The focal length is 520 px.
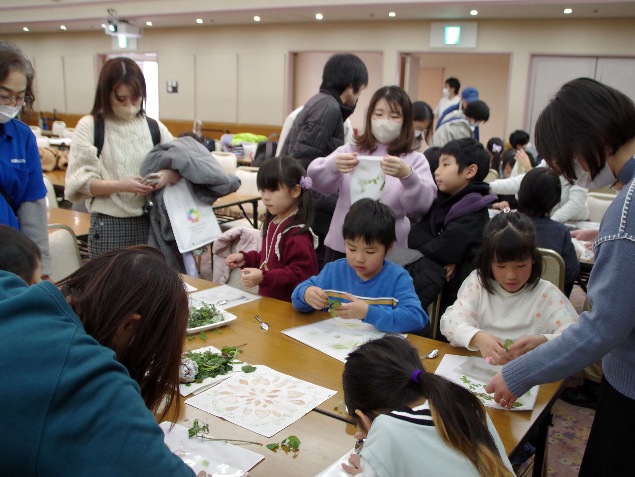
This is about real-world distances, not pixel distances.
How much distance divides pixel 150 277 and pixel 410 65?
946 centimetres

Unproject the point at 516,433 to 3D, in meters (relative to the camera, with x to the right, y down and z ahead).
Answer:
(0.48, 0.47, 1.27)

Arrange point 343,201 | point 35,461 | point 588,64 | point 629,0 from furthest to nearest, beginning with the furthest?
point 588,64 > point 629,0 > point 343,201 > point 35,461

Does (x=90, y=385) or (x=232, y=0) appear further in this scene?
(x=232, y=0)

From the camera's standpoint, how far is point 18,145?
1934 mm

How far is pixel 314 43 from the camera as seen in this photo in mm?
9914

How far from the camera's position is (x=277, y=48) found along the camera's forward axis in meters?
10.3

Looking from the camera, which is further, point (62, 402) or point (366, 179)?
point (366, 179)

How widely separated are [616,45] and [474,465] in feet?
28.8

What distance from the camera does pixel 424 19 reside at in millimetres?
8783

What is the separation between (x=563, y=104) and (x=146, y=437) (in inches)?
43.4

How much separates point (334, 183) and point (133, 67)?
108cm

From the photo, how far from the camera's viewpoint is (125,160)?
2.54 meters

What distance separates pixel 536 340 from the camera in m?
1.49

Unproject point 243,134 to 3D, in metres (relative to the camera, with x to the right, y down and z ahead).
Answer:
(-1.29, -1.82, 9.09)

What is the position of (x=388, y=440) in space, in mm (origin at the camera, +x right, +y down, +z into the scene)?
(127, 361, 928)

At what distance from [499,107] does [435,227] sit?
33.4ft

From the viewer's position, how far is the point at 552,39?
322 inches

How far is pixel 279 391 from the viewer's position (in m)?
1.42

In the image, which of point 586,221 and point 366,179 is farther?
point 586,221

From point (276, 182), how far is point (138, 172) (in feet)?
2.48

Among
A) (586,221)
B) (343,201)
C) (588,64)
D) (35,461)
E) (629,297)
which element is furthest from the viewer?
(588,64)

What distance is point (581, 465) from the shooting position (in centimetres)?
147
